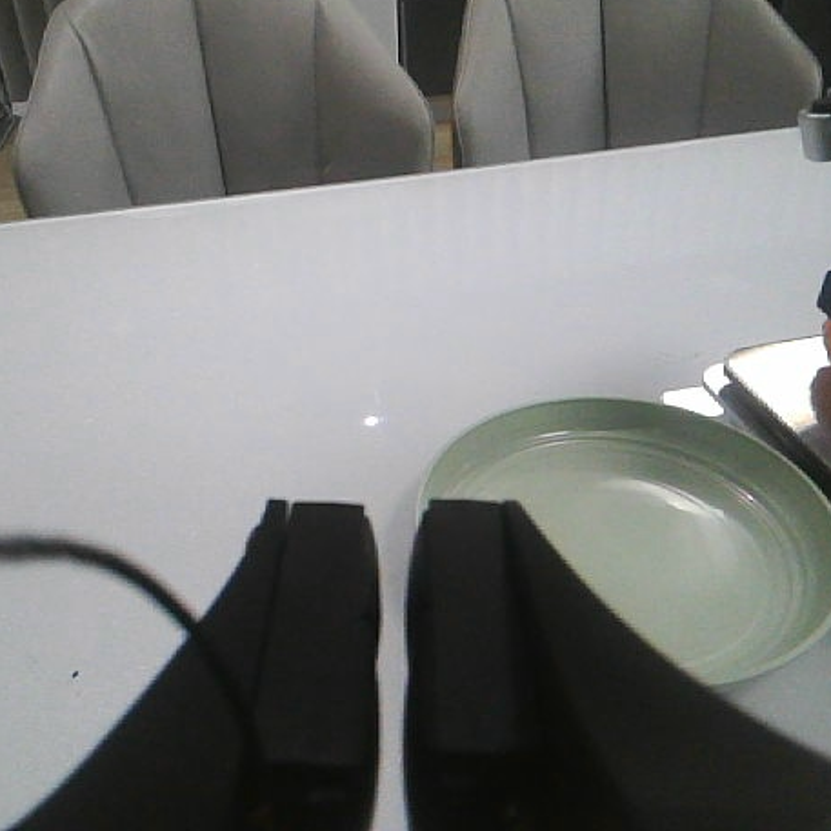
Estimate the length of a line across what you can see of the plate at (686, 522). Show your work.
Real size ≈ 19.4 cm
Edges: (499, 417), (829, 622)
Size in the image = √((829 - 499)² + (622 - 417)²) = 388 px
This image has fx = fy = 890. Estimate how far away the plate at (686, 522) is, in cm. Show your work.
Distance from the camera = focal length · real size / size in the image = 890 · 19.4 / 388 = 44.5 cm
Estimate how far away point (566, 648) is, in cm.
7.9
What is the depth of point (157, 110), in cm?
109.3
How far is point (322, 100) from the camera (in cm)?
111.4
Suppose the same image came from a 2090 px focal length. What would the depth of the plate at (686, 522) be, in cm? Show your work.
Distance from the camera = focal length · real size / size in the image = 2090 · 19.4 / 388 = 104.5 cm
